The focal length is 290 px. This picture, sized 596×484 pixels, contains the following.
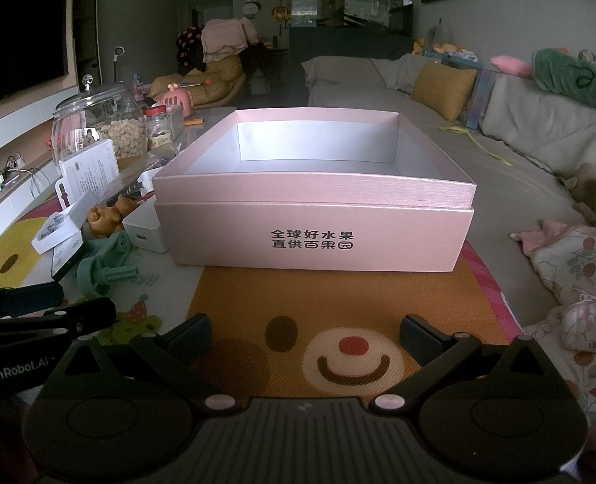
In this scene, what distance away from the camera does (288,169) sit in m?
0.32

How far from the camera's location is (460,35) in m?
1.17

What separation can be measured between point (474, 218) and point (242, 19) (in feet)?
8.55

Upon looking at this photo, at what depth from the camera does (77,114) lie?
19.09 inches

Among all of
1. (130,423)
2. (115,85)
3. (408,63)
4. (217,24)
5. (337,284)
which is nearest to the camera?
(130,423)

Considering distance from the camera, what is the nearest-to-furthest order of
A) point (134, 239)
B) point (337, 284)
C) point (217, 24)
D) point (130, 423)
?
point (130, 423) < point (337, 284) < point (134, 239) < point (217, 24)

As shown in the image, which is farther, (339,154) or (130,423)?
(339,154)

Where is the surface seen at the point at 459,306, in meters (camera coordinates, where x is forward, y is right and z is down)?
(0.157, 0.101, 0.040)

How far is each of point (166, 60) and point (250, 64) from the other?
2.20 m

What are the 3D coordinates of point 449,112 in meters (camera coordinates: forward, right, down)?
(1.002, 0.633, -0.551)

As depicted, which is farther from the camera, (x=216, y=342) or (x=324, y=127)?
(x=324, y=127)

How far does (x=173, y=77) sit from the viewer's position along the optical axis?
6.252ft

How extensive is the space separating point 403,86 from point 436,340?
6.347 feet

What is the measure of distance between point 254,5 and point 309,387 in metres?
6.18

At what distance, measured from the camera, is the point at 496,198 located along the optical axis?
429 millimetres

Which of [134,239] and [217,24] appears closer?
[134,239]

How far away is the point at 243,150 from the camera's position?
33.4 cm

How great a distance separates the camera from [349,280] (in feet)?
0.59

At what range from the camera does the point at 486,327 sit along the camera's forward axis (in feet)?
0.47

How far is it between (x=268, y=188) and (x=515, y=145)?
3.298 feet

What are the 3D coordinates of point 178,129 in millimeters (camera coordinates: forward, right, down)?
(894, -418, -393)

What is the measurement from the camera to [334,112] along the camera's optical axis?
304mm

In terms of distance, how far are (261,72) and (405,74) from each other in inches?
67.28
